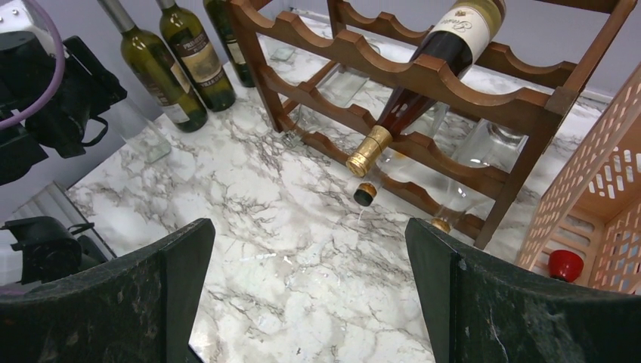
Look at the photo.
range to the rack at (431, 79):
0.31 m
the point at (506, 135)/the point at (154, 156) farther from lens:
the point at (154, 156)
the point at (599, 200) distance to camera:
0.42 m
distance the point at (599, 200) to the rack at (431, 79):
0.31 m
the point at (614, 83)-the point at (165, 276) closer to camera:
the point at (165, 276)
